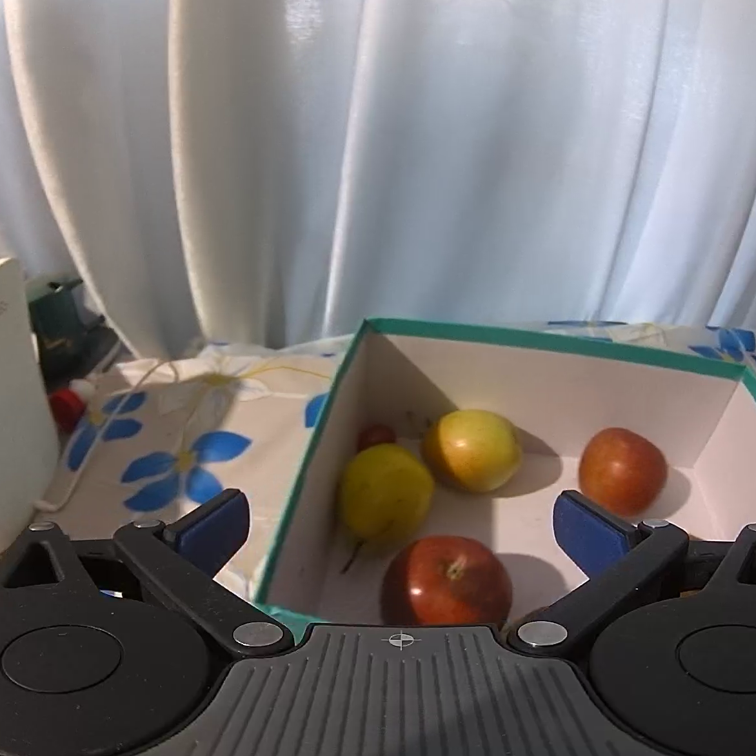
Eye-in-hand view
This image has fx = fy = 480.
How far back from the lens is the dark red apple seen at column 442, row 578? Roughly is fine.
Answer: 22 centimetres.
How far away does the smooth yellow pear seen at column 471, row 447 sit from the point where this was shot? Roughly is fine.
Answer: 30 centimetres.
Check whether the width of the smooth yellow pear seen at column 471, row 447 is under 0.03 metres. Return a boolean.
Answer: False
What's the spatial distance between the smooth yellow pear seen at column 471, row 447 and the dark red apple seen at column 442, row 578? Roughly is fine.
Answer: 10 centimetres.
